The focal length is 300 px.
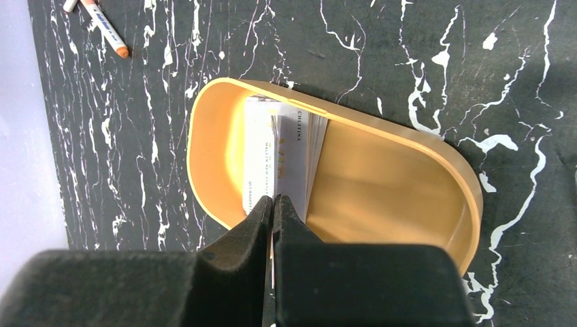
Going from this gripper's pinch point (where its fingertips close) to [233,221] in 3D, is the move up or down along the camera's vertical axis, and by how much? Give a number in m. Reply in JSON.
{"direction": "down", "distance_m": 0.024}

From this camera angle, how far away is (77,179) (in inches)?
20.18

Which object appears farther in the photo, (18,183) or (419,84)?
(18,183)

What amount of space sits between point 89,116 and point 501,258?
50.9 cm

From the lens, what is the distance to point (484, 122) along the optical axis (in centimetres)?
14.4

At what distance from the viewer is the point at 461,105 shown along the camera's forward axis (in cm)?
14.9

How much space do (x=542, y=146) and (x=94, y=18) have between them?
0.444 m

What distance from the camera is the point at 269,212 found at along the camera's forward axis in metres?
0.117

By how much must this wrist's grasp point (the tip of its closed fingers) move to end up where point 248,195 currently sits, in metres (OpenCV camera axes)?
(-0.015, -0.001, 0.019)

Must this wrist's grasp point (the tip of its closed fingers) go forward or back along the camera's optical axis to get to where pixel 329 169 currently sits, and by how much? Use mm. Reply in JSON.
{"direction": "forward", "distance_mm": 49}

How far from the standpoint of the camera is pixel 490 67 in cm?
13.9

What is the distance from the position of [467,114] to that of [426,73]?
3.0 cm

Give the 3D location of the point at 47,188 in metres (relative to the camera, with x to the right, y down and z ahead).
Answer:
(-0.511, 0.046, 0.616)

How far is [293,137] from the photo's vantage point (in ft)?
0.562

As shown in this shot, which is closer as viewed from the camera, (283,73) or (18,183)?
(283,73)

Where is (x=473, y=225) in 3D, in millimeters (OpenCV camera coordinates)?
(81, 26, 128)

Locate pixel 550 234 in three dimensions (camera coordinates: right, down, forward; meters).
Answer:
(0.122, 0.031, 0.136)

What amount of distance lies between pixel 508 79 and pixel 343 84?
8.5 cm

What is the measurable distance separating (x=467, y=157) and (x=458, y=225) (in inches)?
1.43

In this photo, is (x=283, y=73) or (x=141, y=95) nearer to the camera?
(x=283, y=73)

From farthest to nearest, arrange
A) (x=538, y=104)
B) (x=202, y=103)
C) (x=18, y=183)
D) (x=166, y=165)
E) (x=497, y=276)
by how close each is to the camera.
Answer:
(x=18, y=183), (x=166, y=165), (x=202, y=103), (x=497, y=276), (x=538, y=104)

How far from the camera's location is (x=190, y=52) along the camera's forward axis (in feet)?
0.884

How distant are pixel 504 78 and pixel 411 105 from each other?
1.70 inches

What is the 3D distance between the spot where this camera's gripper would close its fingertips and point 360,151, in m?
0.067

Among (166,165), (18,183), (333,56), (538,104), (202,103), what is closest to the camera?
(538,104)

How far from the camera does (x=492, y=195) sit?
147 millimetres

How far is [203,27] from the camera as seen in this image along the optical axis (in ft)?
0.831
